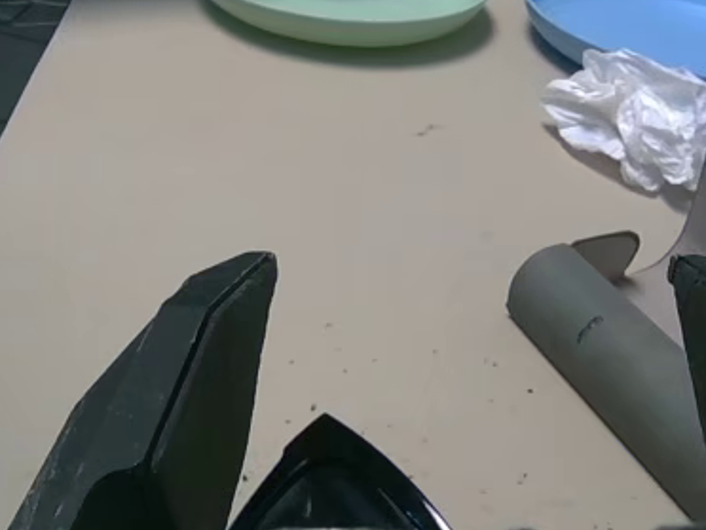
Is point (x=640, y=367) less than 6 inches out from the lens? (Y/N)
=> N.
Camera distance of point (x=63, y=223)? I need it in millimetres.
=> 269
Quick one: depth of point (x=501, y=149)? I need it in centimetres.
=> 34.5
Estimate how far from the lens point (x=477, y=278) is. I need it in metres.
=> 0.271
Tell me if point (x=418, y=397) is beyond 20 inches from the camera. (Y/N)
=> N.
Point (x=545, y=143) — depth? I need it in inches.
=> 14.0
